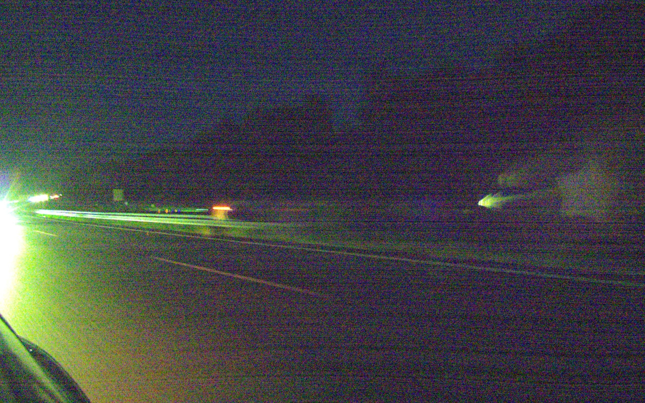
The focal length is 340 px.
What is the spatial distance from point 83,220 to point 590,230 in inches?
1528

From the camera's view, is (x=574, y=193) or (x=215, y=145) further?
(x=215, y=145)

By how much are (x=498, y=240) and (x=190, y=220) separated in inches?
645

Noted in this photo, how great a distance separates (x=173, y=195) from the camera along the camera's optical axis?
239ft

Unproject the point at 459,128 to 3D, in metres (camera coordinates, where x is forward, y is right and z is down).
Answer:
(33.34, 14.09, -6.95)

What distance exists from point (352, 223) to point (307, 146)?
34.2m

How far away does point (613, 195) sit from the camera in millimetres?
24591

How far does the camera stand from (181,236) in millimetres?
16921

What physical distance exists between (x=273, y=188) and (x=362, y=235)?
3877 cm

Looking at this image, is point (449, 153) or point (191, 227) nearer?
point (191, 227)

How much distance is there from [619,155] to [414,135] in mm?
17740

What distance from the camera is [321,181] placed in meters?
43.8

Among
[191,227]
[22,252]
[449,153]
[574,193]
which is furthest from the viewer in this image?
[449,153]

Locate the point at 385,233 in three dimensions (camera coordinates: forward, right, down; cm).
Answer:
(1109, 224, 105)

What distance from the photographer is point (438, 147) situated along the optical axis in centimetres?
3434

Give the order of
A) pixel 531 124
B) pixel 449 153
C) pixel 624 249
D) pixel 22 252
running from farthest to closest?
pixel 449 153, pixel 531 124, pixel 22 252, pixel 624 249

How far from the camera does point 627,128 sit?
947 inches

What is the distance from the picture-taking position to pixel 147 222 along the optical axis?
2246cm

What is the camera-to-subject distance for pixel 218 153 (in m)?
64.2

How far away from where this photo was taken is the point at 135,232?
20.1 m

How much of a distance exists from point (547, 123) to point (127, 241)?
3262 cm

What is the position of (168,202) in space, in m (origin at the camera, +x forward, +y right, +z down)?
(75.07, -33.29, 0.49)

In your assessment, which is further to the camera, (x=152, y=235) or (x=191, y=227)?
(x=191, y=227)
